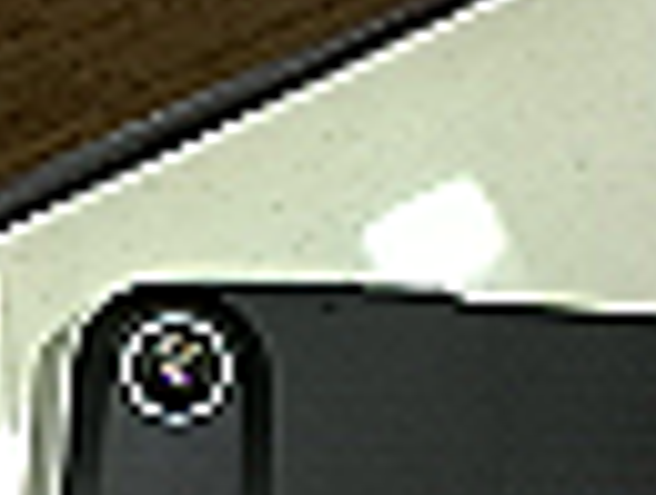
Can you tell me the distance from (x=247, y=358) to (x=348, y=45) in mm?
477

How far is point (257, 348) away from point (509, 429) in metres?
0.141

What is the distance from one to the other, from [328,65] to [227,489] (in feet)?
1.689

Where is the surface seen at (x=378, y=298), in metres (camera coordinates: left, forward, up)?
(-0.027, 0.496, -0.028)

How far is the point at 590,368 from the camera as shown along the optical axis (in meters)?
0.499

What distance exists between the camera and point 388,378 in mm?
478

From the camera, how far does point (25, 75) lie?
30.45 inches

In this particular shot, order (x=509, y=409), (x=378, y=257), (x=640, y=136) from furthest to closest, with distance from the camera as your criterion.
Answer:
(x=640, y=136), (x=378, y=257), (x=509, y=409)

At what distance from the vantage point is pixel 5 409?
2.230 ft

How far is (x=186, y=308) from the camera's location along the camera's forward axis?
46.9 cm

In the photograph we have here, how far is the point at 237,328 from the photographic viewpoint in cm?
46.9

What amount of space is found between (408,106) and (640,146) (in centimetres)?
24.3

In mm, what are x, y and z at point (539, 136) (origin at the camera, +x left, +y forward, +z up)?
(-203, 891, 106)

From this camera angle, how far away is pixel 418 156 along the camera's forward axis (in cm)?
84.7

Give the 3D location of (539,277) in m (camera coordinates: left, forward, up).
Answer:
(-0.193, 0.839, -0.028)

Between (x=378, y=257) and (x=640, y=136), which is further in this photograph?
(x=640, y=136)

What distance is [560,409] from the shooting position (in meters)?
0.483

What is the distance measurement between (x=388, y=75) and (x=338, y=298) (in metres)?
0.425

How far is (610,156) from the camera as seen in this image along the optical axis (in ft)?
2.967

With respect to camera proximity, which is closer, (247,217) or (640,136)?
(247,217)

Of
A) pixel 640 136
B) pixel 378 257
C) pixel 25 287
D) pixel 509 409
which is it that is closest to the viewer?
pixel 509 409

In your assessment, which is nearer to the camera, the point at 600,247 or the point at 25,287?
the point at 25,287
